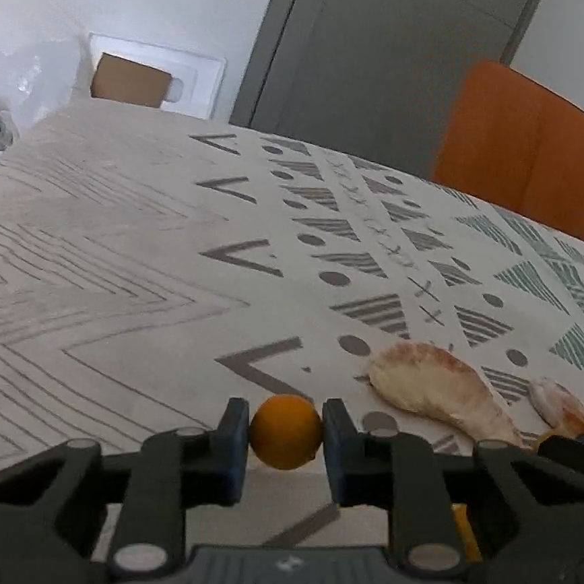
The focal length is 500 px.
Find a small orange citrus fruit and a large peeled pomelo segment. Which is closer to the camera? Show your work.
Small orange citrus fruit: pixel (285, 430), depth ≈ 13.5 cm
Large peeled pomelo segment: pixel (436, 392), depth ≈ 23.1 cm
Comparison: 13.5 < 23.1
Closer: small orange citrus fruit
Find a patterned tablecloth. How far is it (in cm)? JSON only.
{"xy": [58, 261], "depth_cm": 22.7}
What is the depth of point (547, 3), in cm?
139.7
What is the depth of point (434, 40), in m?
1.528
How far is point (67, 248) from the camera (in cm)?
23.8
